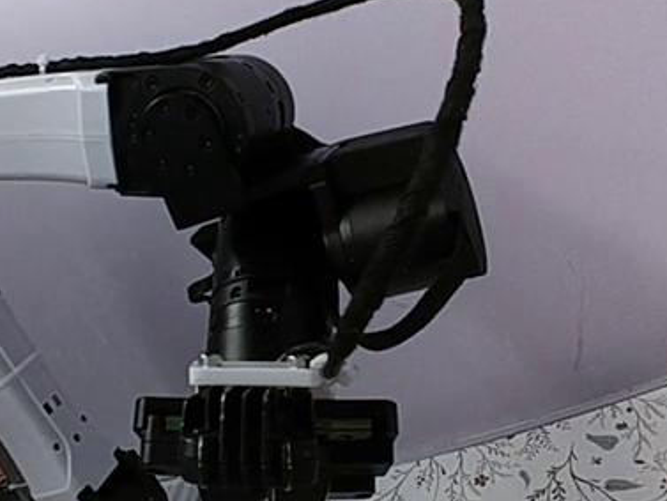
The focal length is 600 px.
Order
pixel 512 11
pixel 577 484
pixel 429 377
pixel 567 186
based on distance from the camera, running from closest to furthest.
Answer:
1. pixel 577 484
2. pixel 512 11
3. pixel 567 186
4. pixel 429 377

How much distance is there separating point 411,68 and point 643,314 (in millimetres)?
341

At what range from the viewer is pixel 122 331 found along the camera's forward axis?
605mm

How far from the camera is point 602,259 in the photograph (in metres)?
0.555

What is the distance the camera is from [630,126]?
1.693ft

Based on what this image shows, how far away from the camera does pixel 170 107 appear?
0.771 feet

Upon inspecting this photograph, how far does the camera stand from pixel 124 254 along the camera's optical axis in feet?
1.897

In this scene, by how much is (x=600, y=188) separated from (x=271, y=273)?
1.328 feet

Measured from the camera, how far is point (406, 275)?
9.68 inches

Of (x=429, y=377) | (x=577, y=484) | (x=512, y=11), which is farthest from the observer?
(x=429, y=377)

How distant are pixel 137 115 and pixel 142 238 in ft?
1.147

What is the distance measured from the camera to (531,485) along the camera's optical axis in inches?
18.10

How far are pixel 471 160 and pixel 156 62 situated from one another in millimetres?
335

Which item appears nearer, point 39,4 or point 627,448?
point 627,448

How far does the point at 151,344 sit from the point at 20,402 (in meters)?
0.256

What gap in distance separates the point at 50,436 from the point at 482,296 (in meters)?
0.404

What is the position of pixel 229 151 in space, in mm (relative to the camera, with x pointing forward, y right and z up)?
(237, -41, 40)

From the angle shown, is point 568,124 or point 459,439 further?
point 459,439

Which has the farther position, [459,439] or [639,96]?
[459,439]

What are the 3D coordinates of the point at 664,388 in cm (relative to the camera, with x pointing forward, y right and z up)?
(50.9, 31.9, -12.7)

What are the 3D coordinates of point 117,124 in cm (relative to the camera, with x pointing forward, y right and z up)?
(24.7, -9.3, 5.5)

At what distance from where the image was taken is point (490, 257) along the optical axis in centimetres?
56.1

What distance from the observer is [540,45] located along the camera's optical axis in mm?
500
